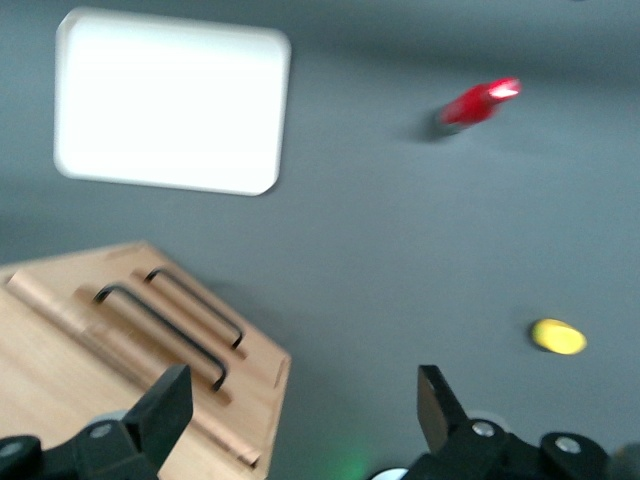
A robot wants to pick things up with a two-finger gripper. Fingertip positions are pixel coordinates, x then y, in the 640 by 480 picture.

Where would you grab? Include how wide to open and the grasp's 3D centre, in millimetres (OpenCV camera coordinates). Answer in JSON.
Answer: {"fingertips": [[482, 79], [498, 114]], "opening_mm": 52, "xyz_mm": [226, -196, 521]}

